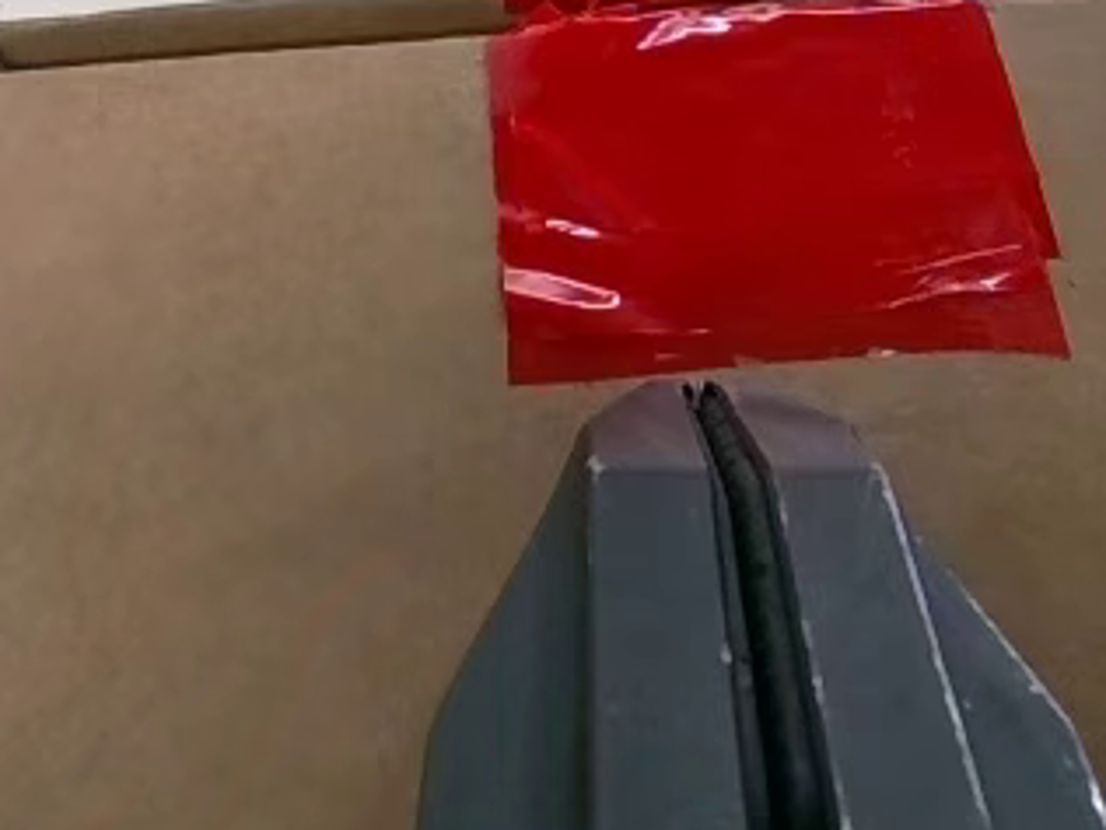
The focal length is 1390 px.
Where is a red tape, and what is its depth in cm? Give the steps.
Position in the image: (768, 180)
Edge pixels: (499, 194), (1034, 166)
Span in pixels = sqrt((1034 - 499)**2 + (194 - 166)**2) = 536 px
Physical span ~ 4.7 cm
Distance = focal length * physical span / span in pixels = 1390 * 4.7 / 536 = 12.2 cm
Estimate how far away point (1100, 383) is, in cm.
10.8
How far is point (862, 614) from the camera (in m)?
0.066
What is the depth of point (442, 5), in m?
0.140
